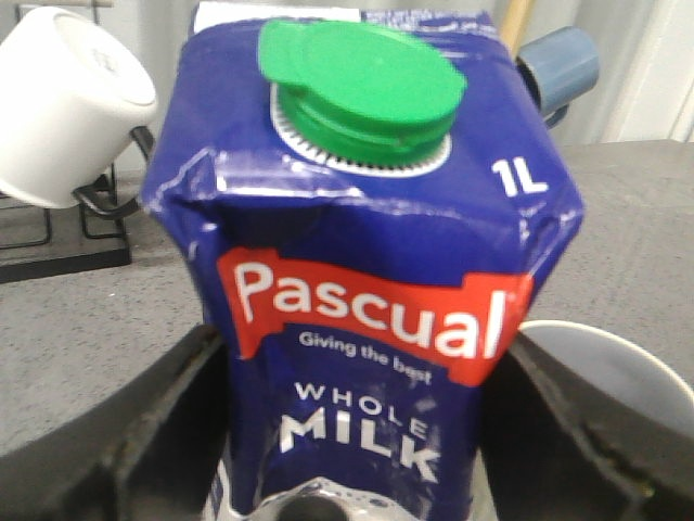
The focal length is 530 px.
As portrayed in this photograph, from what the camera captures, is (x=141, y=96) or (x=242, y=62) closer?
(x=242, y=62)

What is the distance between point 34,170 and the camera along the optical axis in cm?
30.7

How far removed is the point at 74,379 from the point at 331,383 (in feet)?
0.834

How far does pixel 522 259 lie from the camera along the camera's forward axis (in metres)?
0.076

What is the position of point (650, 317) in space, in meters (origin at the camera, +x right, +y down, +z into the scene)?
(0.231, 0.062, 0.410)

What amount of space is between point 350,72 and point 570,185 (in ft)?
0.120

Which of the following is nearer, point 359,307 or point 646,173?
point 359,307

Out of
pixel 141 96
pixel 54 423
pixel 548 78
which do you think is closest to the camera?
pixel 54 423

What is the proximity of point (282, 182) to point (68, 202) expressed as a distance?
0.319m

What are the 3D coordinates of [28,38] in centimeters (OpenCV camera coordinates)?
(-17.0, -10.6, 28.6)

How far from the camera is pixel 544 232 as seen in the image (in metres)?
0.076

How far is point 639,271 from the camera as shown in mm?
469

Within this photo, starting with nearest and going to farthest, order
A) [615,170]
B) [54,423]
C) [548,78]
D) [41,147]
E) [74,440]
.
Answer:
[74,440] → [54,423] → [41,147] → [548,78] → [615,170]

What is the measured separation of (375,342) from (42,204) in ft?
1.016

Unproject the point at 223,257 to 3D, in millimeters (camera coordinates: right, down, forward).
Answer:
(-18, 3, 79)

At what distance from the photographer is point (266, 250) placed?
78 millimetres

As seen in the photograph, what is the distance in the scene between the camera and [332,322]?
86 mm

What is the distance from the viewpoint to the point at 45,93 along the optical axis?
284mm

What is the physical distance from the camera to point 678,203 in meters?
0.616

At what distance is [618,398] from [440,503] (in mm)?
156

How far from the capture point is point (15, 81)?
285 millimetres
